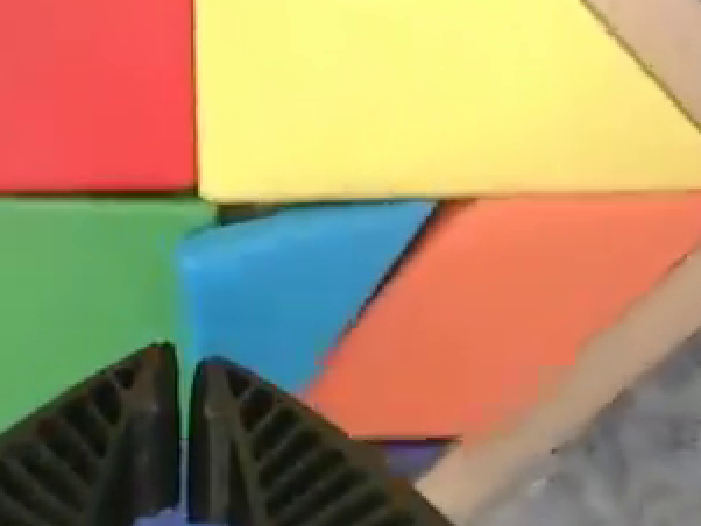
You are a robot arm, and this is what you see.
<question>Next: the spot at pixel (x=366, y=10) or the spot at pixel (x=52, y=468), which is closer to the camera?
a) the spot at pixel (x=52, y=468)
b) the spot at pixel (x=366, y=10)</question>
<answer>a)</answer>
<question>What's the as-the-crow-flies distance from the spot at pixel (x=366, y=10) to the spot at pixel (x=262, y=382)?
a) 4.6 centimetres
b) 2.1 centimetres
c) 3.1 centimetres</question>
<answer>a)</answer>
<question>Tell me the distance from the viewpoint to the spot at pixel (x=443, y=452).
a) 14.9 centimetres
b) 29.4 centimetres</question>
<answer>a)</answer>
